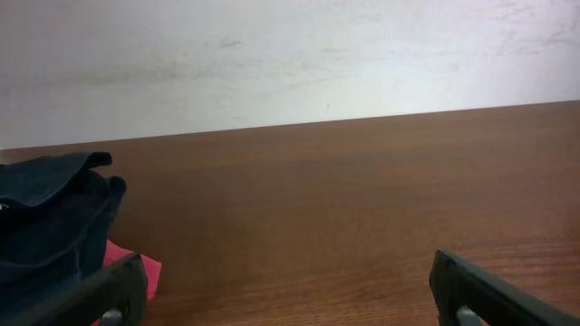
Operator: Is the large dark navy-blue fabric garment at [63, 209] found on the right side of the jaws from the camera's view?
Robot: no
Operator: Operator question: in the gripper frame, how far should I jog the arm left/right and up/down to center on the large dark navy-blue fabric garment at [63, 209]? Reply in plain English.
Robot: The alignment correction needed for the large dark navy-blue fabric garment at [63, 209] in the gripper frame is 17.6 cm to the left and 6.0 cm down.
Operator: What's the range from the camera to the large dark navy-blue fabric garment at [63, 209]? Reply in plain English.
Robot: Seen from the camera, the large dark navy-blue fabric garment at [63, 209] lies at a depth of 22.7 cm.
